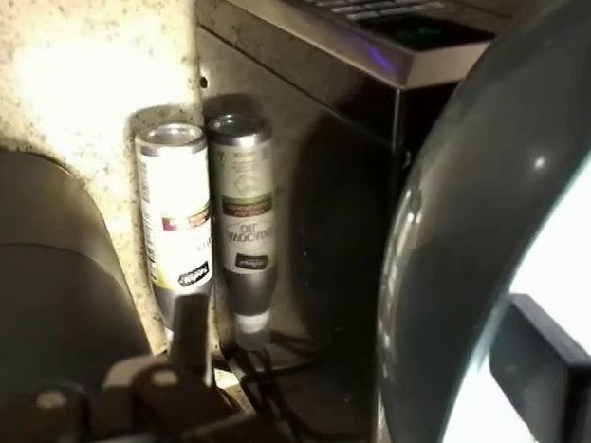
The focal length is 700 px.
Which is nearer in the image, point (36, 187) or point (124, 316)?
point (124, 316)

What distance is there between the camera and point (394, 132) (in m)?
0.28

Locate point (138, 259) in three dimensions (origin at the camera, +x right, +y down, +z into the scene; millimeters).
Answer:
(-131, 32, 572)

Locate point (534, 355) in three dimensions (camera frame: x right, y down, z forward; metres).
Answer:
(0.050, 0.028, 0.149)

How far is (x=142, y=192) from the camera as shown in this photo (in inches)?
20.50

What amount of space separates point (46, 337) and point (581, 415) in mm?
236

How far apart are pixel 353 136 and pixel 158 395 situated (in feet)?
0.72

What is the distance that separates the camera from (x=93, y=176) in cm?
52.9

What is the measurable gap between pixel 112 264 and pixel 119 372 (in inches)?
11.88

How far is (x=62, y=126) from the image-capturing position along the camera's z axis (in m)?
0.50

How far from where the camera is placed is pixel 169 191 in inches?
20.08

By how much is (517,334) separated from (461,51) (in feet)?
0.55

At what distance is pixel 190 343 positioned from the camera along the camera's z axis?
0.430 feet

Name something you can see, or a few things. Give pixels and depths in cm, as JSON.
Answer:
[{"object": "pale can", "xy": [178, 226], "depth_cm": 52.4}, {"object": "grey-green can", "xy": [242, 178], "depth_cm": 53.0}]

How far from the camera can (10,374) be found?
0.27 metres

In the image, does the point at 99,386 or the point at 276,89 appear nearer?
the point at 99,386

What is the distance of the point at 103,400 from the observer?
0.12 m

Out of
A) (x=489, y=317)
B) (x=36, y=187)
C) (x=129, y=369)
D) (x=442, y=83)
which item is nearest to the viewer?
(x=129, y=369)
